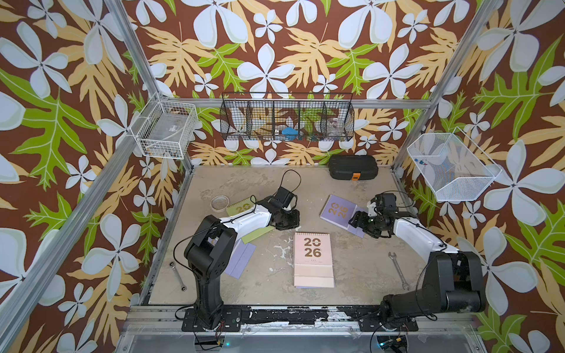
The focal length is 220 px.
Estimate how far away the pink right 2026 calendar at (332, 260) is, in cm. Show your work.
True size ≈ 21.2 cm
Edge pixels: (329, 233), (334, 287)
Size in pixels = sqrt((334 - 329)^2 + (287 - 233)^2) = 54 px
Distance = focal length * true size / size in pixels = 220 * 21.2 / 54 = 86.4 cm
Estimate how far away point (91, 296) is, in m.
0.616
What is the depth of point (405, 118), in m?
1.032
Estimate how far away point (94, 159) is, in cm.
63.4
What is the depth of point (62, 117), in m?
0.535
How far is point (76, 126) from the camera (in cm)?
57.4
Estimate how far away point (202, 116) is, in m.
1.029
